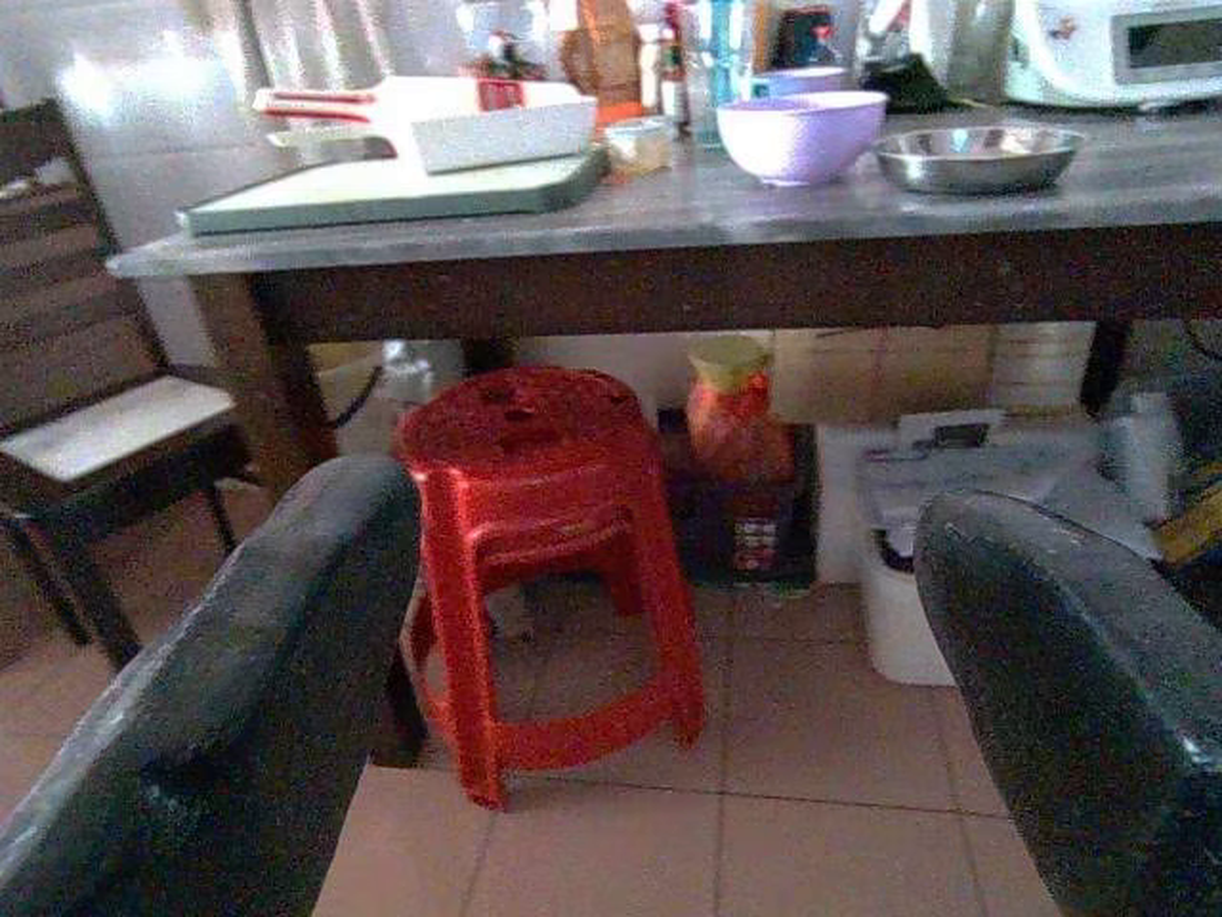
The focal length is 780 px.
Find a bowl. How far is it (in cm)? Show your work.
Location: (799, 138)
Endpoints: (724, 145), (878, 133)
Span in pixels = sqrt((878 - 724)**2 + (145 - 133)**2) = 154 px
Real span ~ 12.4 cm
Depth = focal length * real span / span in pixels = 780 * 12.4 / 154 = 62.8 cm
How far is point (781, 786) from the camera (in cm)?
97.7
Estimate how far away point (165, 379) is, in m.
1.218
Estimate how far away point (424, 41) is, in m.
1.164
